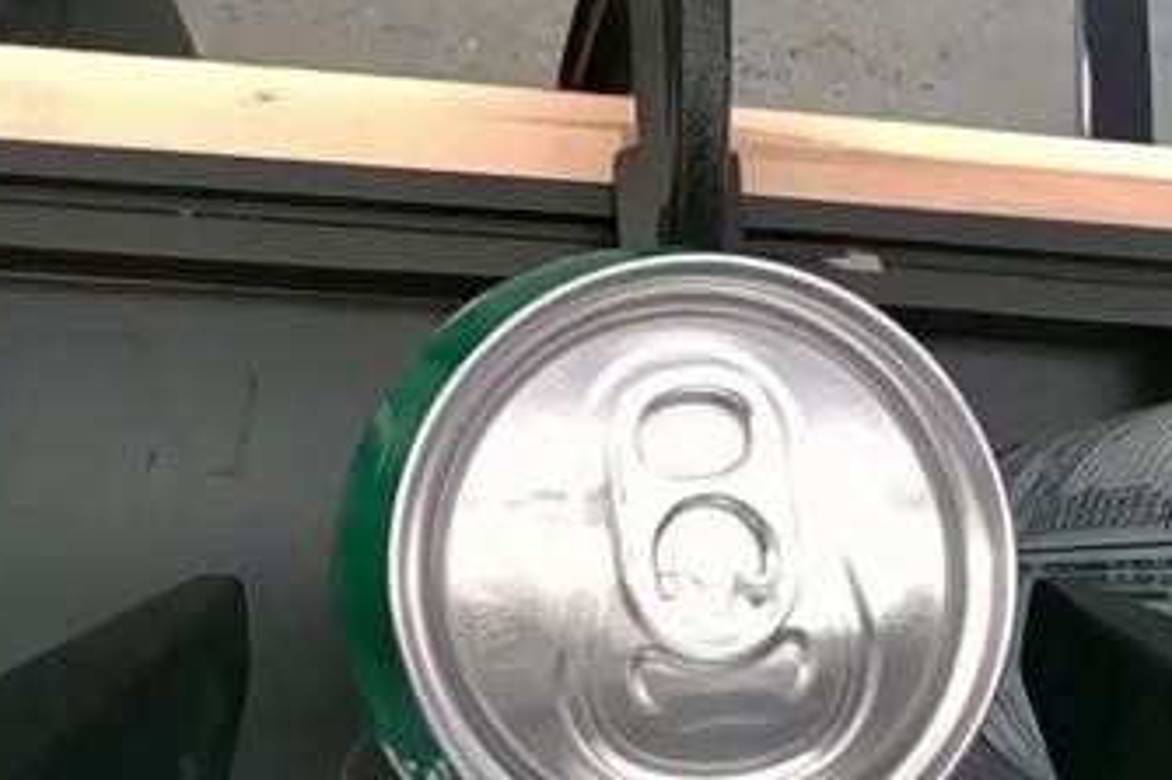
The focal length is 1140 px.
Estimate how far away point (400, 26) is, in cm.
109.9
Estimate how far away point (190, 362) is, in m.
0.217
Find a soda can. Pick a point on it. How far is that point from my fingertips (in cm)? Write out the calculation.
Where the fingertips would meet: pixel (637, 628), depth ≈ 10.9 cm
Soda can: pixel (673, 540), depth ≈ 9.9 cm
Ahead = object depth − fingertip depth = 9.9 − 10.9 = -1.0 cm
Right of the fingertips ≈ 0.2 cm
Down from the fingertips ≈ -0.9 cm
Straight-line distance = √(ahead² + right² + down²) = √((-1.0)² + 0.2² + (-0.9)²) = 1.4 cm
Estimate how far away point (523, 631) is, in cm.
9.8
